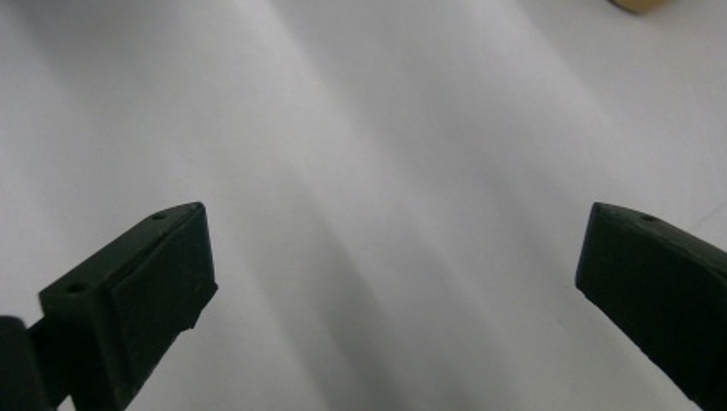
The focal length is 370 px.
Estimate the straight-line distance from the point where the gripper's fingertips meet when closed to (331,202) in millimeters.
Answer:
44

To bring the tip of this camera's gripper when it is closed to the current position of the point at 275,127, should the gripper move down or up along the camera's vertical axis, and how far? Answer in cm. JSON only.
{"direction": "up", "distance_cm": 3.9}

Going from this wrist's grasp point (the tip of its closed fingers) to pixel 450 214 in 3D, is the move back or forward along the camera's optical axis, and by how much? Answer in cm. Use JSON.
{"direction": "forward", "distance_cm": 3.7}

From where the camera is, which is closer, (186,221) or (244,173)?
(186,221)

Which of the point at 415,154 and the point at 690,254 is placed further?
the point at 415,154

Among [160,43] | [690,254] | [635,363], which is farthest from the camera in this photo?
[160,43]

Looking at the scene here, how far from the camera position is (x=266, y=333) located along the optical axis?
0.142m

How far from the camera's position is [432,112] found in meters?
0.156

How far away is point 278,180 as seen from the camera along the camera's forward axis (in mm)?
151

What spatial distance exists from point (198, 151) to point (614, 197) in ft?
0.561

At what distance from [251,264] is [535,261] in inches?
4.40

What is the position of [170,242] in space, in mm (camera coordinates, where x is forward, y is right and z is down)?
(72, -37, 7)

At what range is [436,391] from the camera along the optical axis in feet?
0.456

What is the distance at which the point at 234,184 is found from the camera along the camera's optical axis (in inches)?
5.95

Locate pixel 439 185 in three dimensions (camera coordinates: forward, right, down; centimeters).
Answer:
(15.1, 3.1, -0.8)

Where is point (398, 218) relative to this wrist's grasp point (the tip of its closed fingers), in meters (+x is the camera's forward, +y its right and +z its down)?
(0.037, 0.005, -0.001)

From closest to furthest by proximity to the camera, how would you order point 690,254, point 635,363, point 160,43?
1. point 690,254
2. point 635,363
3. point 160,43

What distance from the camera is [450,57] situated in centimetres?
16.0

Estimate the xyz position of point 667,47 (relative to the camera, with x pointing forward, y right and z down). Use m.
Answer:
(0.160, 0.132, -0.068)

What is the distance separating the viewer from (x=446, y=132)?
154mm

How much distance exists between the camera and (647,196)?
150 millimetres

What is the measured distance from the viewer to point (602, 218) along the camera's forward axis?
0.083 metres

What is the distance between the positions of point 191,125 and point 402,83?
0.296 ft

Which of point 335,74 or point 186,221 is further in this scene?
point 335,74

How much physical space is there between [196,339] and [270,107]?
0.319ft

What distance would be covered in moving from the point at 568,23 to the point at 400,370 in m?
0.163

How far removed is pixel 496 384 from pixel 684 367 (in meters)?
0.083
